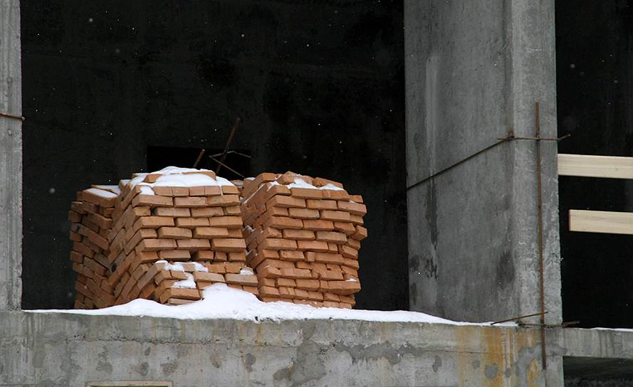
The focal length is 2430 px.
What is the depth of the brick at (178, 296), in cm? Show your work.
Edges: (159, 296), (201, 296)
Real size: about 31.6 cm
Size in pixels = 201 - 159 = 42 px
Distance = focal length * real size / size in pixels = 2430 * 31.6 / 42 = 1828.3 cm
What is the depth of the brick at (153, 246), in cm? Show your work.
Edges: (136, 247), (176, 246)
Real size: about 31.8 cm
Size in pixels = sqrt((176 - 136)^2 + (247 - 246)^2) = 40 px
Distance = focal length * real size / size in pixels = 2430 * 31.8 / 40 = 1931.8 cm
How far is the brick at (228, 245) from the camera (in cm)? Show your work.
Edges: (210, 245), (245, 245)
Real size: about 28.0 cm
Size in pixels = 245 - 210 = 35 px
Distance = focal length * real size / size in pixels = 2430 * 28.0 / 35 = 1944.0 cm
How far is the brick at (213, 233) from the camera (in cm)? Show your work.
Edges: (193, 233), (228, 233)
Real size: about 28.1 cm
Size in pixels = 228 - 193 = 35 px
Distance = focal length * real size / size in pixels = 2430 * 28.1 / 35 = 1950.9 cm
